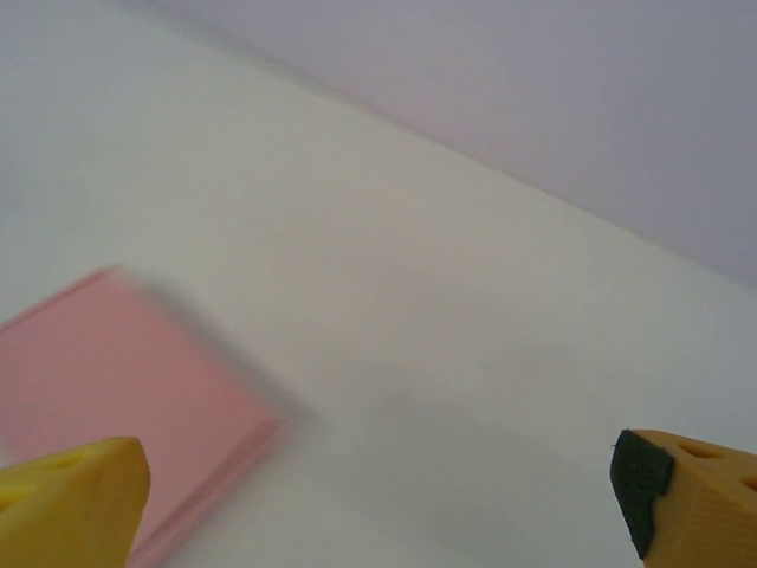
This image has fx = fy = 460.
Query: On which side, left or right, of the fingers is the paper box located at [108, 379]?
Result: Left
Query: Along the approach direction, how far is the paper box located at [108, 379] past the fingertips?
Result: 15.5 centimetres
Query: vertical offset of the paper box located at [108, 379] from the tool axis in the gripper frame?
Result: Down: 10.1 centimetres
